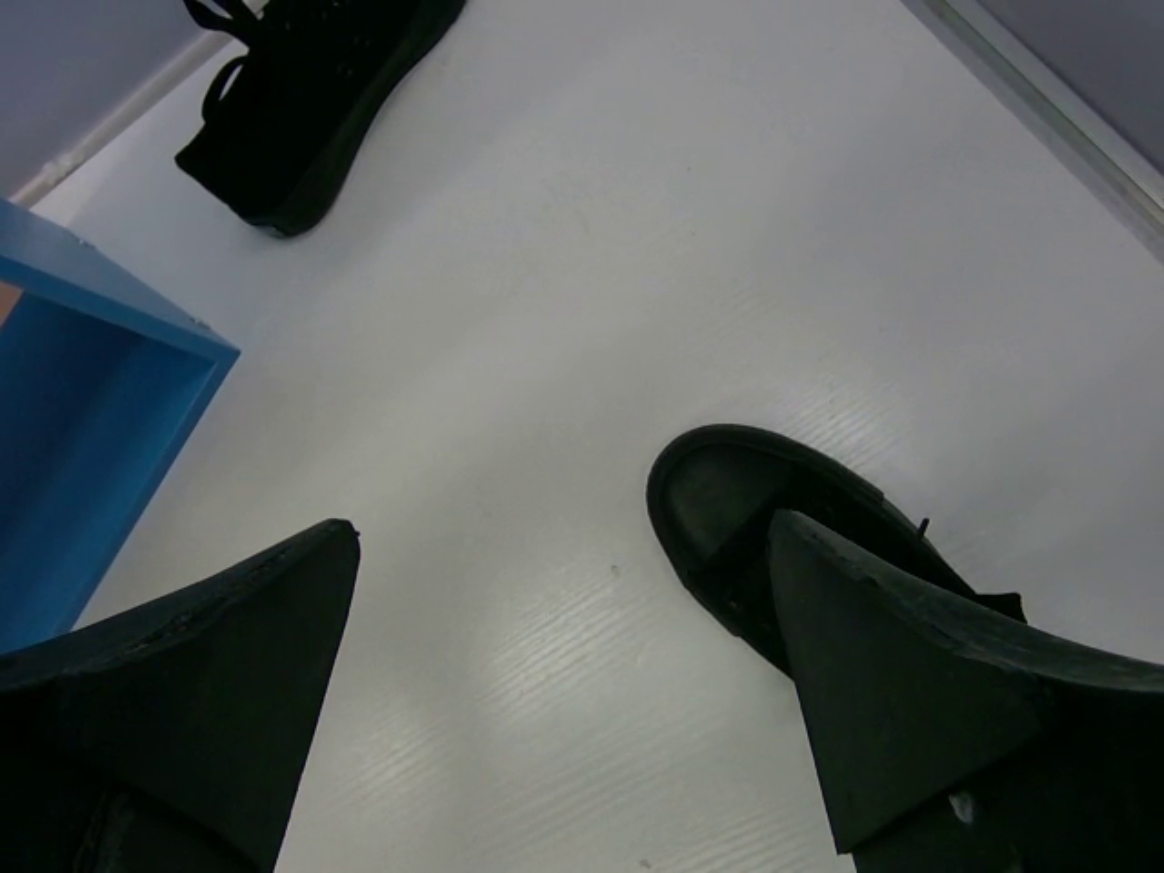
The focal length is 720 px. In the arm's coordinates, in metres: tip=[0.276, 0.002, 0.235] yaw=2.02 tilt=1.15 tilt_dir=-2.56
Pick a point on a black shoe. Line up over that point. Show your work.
Black shoe: at (288, 110)
Where the gripper would land: (694, 581)
Gap right in the image ~ -0.214 m
Gap up in the image ~ 0.270 m
Image right, in the arm's axes = (cos(yaw), sin(yaw)) = (cos(2.02), sin(2.02)) = (-0.434, 0.901)
Image up, in the arm's axes = (-sin(yaw), cos(yaw)) = (-0.901, -0.434)
Move = gap right * image right + gap up * image up = -0.214 * (-0.434, 0.901) + 0.270 * (-0.901, -0.434) = (-0.150, -0.310) m
Target = tip + move = (0.276, 0.002) + (-0.150, -0.310) = (0.126, -0.308) m
Length of the move = sqrt((-0.150)**2 + (-0.310)**2) = 0.344 m
Lined up already (within 0.02 m)? 0.344 >= 0.02, so no
